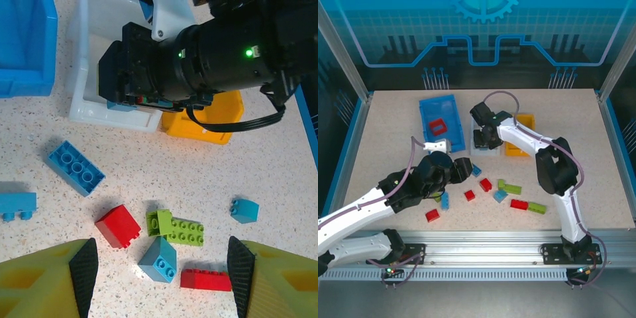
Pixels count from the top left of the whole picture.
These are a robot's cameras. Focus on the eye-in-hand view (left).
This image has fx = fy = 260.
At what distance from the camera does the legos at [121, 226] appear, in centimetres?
29.8
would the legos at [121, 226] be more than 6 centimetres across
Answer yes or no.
No.
